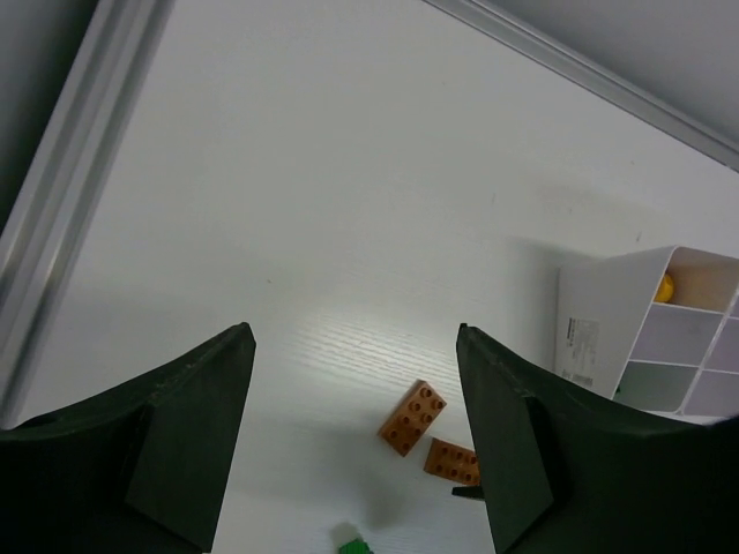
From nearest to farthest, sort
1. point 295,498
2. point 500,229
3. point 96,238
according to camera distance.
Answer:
point 96,238 < point 295,498 < point 500,229

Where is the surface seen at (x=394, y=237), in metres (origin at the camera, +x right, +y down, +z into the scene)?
(0.019, -0.038, 0.428)

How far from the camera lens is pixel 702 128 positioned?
0.619m

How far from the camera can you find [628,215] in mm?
537

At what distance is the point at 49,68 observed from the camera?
0.365 meters

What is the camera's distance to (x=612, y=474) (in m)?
0.054

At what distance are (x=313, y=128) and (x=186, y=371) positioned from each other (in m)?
0.346

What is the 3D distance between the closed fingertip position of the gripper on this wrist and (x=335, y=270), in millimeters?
258

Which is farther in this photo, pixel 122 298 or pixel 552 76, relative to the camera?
pixel 552 76

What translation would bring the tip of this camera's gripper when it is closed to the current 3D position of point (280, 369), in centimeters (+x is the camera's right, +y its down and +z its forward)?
(-7.2, 5.9, 23.1)

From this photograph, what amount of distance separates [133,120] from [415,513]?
41.3cm

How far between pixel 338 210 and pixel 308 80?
12.3 centimetres

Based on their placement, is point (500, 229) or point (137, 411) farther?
point (500, 229)

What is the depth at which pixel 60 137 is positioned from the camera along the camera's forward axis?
1.134 feet

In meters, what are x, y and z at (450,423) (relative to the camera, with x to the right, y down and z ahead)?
(0.073, 0.138, 0.430)

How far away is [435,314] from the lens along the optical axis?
1.427ft

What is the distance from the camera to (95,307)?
33.7 centimetres

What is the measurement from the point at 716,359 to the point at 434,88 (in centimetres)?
41.6

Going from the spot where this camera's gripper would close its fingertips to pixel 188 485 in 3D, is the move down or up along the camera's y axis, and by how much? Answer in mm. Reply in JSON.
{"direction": "down", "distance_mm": 27}

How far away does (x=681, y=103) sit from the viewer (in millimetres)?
610

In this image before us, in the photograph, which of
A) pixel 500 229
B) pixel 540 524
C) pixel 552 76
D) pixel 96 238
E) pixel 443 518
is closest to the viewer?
pixel 540 524

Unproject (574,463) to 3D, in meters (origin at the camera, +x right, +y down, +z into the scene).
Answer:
(0.028, 0.026, 0.064)

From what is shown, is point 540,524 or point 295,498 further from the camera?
point 295,498

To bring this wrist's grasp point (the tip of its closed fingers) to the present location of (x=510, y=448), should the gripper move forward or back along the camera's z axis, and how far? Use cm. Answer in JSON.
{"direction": "back", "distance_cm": 5.6}

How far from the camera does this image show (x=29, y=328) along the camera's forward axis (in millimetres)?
324

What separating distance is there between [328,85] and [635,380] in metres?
0.438

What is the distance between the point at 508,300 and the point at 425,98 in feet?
0.728
